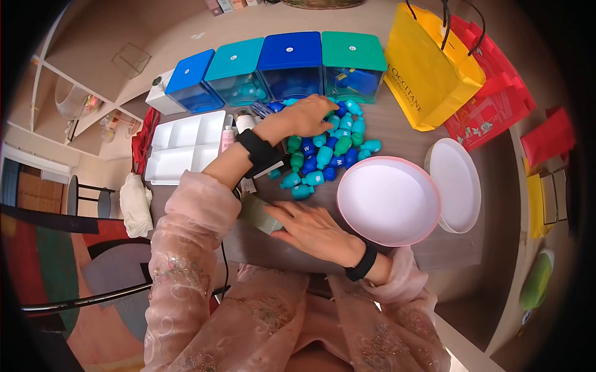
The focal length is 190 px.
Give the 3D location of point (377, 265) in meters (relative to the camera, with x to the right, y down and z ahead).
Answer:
(0.142, 0.118, 0.274)

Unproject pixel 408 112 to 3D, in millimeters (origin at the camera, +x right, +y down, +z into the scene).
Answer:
(268, -186, 346)

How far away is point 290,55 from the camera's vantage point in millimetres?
292

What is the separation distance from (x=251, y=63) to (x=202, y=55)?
165 mm

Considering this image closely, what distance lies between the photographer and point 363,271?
0.253 metres

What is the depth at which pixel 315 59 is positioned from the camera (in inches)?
11.01

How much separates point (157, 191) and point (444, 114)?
2.331 feet

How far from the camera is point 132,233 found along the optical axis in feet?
1.249

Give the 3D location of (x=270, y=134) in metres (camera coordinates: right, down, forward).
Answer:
(-0.027, -0.080, 0.246)

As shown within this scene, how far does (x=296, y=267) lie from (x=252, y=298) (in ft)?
0.514

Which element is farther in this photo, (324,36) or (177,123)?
(177,123)

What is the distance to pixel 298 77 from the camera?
0.404 metres

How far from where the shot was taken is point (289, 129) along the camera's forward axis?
25.6cm

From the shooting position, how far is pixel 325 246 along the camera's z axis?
0.264 m

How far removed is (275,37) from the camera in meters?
0.306

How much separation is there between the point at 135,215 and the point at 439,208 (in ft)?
2.347

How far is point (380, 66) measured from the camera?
0.261 metres

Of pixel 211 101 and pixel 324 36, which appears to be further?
pixel 211 101

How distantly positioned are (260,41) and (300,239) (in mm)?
409

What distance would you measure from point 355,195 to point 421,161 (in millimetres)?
174
